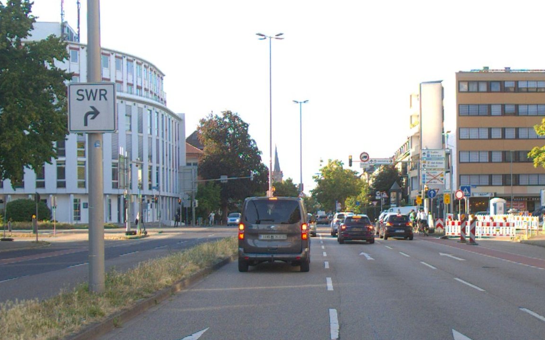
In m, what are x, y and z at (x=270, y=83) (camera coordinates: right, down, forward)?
(-0.14, -6.23, 58.47)

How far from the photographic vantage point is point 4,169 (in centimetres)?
4292

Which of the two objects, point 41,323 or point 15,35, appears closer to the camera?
point 41,323

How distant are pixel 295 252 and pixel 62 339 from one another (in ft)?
36.0

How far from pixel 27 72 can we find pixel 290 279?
33.8 meters

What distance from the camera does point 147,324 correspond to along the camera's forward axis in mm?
10784

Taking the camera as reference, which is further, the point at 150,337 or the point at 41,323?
the point at 150,337

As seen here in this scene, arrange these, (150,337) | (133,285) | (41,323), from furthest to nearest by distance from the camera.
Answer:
1. (133,285)
2. (150,337)
3. (41,323)

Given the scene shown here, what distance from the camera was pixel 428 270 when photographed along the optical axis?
20.5 m

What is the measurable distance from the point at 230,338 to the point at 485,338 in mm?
3217

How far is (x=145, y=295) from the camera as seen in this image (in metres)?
12.8

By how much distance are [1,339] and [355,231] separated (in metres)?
30.4

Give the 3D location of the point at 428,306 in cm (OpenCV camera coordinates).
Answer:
(261, 217, 1254)

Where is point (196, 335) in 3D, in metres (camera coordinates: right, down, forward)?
(-0.96, 2.00, 9.68)

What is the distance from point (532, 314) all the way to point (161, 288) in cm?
659

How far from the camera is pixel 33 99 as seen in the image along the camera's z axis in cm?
4206

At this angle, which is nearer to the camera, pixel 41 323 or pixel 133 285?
pixel 41 323

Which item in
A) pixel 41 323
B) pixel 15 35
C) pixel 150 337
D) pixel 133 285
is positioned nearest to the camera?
pixel 41 323

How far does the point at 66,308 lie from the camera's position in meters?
10.6

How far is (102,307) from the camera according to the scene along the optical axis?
10981 mm

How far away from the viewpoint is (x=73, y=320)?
9.76m

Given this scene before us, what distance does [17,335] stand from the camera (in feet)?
28.0

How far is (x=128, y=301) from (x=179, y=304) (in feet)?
4.39
